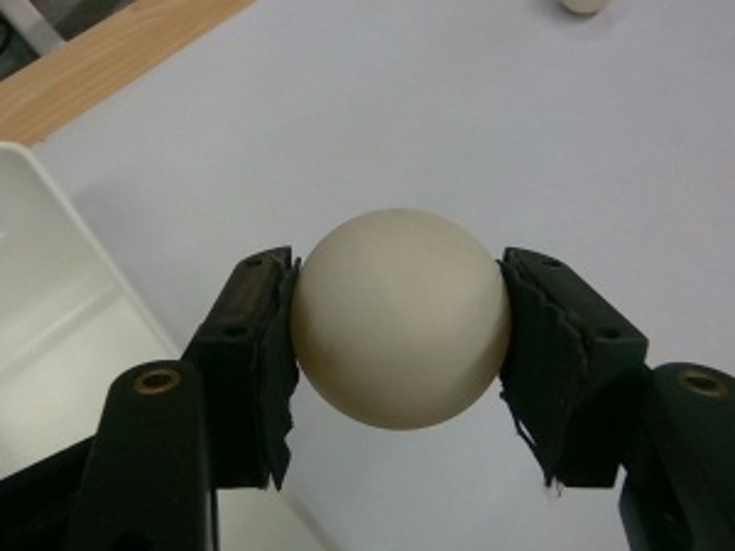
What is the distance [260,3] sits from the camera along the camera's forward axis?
378mm

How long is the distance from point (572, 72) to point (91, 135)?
307mm

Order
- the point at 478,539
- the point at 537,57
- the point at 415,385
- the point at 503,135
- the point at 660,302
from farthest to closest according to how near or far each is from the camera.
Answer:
the point at 537,57, the point at 503,135, the point at 660,302, the point at 478,539, the point at 415,385

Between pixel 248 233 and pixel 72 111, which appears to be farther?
pixel 72 111

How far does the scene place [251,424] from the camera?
6.7 centimetres

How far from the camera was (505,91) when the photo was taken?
335 millimetres

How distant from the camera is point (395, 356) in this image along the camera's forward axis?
0.07m

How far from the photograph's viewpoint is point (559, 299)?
0.07 m

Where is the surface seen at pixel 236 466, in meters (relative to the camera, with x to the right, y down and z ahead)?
(-0.017, 0.025, 0.069)

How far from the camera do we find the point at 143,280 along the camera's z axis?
0.925 ft

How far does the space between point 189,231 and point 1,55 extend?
1.38 meters

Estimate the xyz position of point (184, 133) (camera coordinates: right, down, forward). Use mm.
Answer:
(-114, -89, 327)

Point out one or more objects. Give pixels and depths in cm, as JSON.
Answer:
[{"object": "cream ball", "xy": [400, 319], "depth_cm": 7.4}]

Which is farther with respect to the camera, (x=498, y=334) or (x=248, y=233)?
(x=248, y=233)

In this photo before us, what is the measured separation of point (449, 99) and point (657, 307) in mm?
169

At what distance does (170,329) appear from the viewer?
0.27 metres

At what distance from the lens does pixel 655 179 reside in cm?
30.4

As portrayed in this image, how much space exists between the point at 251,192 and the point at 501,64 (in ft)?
0.59
